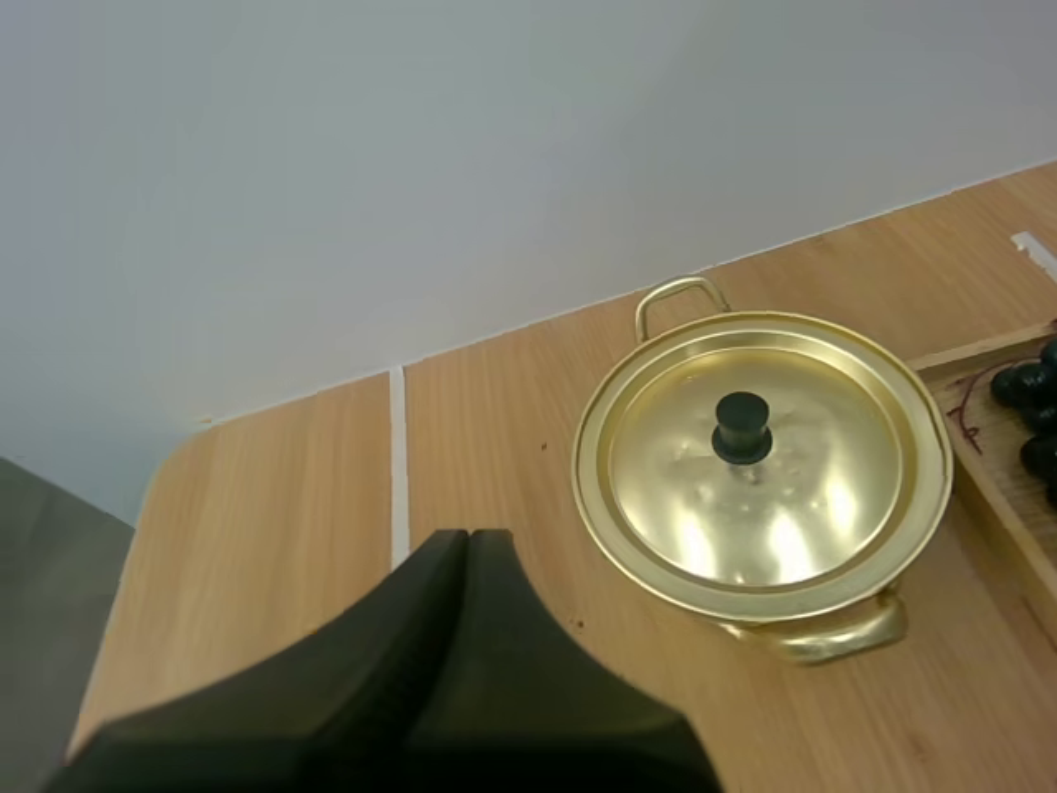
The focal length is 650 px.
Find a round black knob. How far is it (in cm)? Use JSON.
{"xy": [744, 438], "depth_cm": 28.5}
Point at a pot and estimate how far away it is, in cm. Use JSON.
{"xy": [765, 466], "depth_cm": 29.3}
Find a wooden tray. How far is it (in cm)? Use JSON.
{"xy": [1003, 496], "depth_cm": 32.1}
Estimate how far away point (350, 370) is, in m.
0.515
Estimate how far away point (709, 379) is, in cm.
33.9
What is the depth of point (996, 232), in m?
0.432
